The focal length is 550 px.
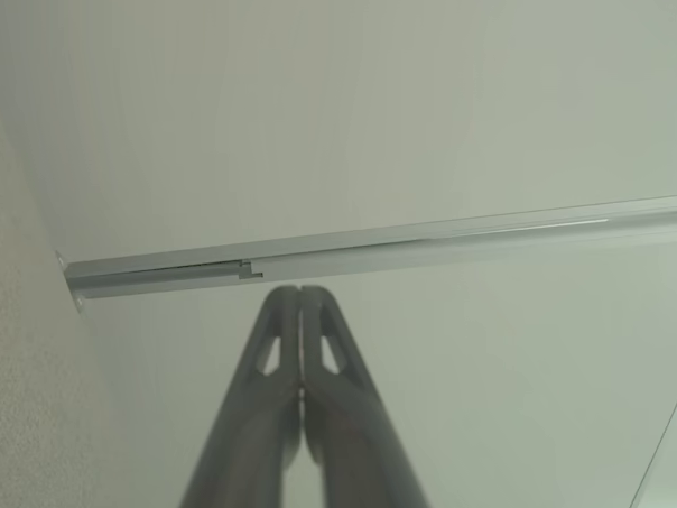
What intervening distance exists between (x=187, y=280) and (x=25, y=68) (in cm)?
33.2

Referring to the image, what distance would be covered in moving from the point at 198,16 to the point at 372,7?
18.5 cm

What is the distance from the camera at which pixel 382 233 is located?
0.769 m

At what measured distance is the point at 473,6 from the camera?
0.613 m

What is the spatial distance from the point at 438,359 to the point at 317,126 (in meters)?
0.458

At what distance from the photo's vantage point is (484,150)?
71.8cm

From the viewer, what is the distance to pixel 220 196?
698 millimetres

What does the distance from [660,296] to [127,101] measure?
854mm

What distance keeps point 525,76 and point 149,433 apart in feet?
2.588

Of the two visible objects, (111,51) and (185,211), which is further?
(185,211)

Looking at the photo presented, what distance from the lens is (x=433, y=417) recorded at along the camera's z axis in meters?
0.995

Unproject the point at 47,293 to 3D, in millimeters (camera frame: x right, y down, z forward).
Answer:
(-204, 27, 376)

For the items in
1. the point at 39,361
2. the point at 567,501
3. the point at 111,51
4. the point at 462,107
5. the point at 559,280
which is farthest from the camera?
the point at 567,501

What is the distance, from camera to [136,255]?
2.383 ft

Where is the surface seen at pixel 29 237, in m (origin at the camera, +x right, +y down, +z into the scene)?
(-0.208, -0.012, 0.361)

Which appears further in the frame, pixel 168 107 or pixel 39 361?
pixel 168 107

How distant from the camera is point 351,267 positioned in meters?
0.799

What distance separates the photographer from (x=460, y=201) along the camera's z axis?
75.5 centimetres

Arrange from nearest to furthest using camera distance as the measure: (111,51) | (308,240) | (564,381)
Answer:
1. (111,51)
2. (308,240)
3. (564,381)

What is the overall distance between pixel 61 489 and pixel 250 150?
0.435 meters

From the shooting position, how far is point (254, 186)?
2.282 feet

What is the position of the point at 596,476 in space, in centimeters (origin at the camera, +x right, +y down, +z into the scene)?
(53.9, 46.4, 116.5)

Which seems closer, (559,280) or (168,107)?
(168,107)
